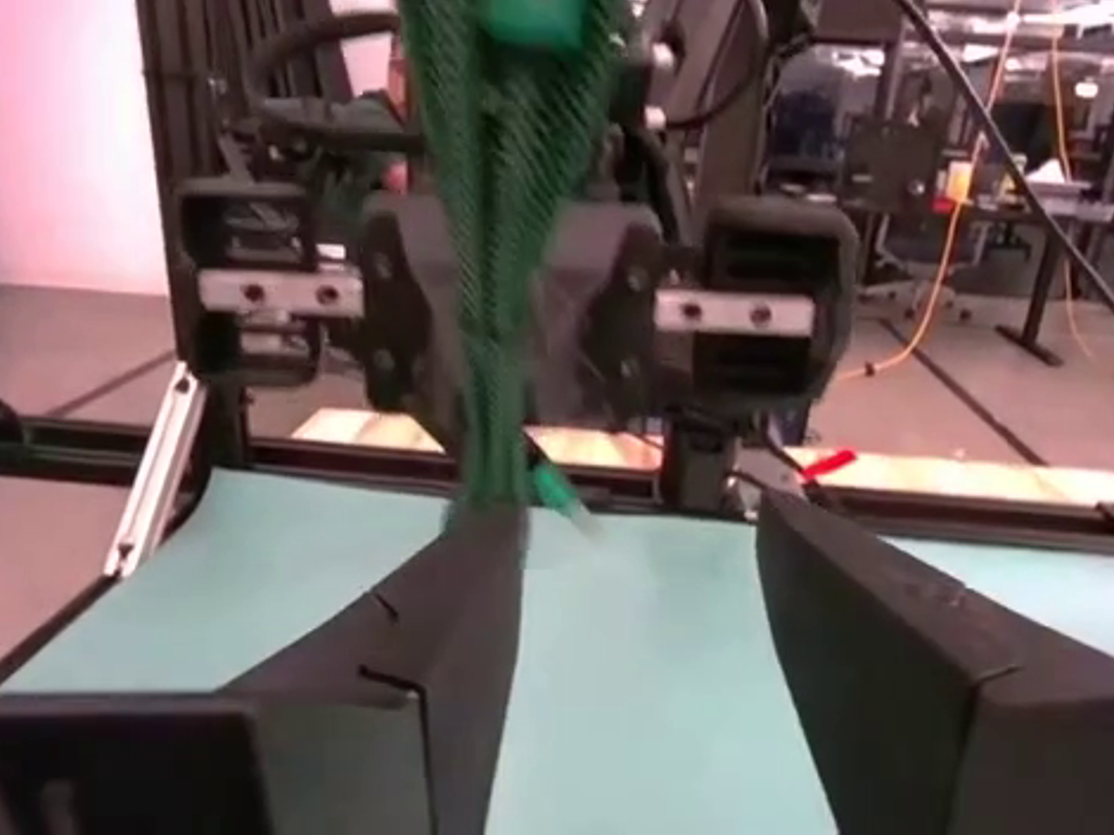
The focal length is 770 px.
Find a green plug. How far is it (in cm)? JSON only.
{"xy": [539, 17], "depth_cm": 8.9}
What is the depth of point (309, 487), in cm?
57.7
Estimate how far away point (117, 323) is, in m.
3.498
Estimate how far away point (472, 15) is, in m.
0.091
